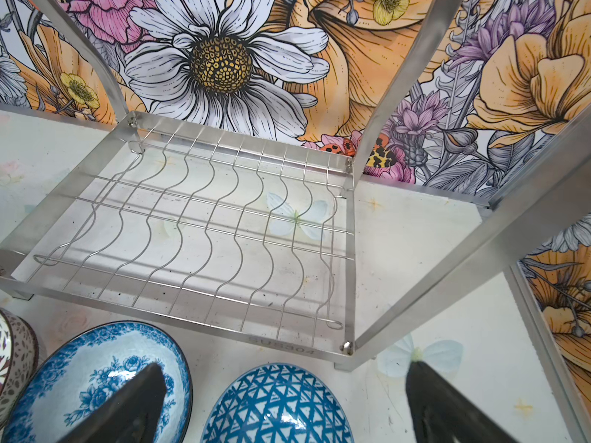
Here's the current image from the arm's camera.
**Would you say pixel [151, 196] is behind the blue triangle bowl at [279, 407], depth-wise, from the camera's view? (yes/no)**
Yes

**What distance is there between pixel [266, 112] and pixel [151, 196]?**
Approx. 0.238 meters

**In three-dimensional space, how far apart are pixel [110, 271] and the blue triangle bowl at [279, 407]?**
Approx. 0.262 meters

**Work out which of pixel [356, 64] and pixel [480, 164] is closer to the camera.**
Pixel [356, 64]

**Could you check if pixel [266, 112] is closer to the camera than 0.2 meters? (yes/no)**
No

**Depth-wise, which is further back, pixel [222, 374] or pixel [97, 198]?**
Pixel [97, 198]

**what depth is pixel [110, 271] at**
Approx. 0.305 meters

